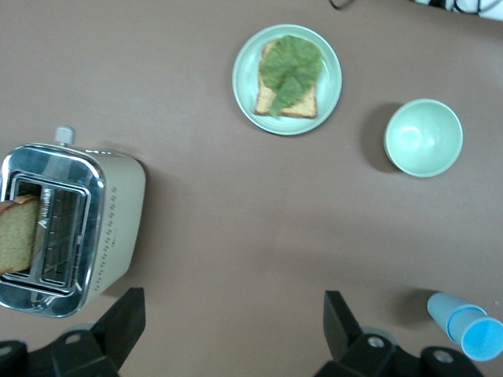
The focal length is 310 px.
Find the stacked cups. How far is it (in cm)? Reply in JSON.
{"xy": [468, 326], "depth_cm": 49.4}
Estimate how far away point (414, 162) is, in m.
0.575
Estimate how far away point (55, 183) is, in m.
0.425
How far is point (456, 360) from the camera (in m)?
0.093
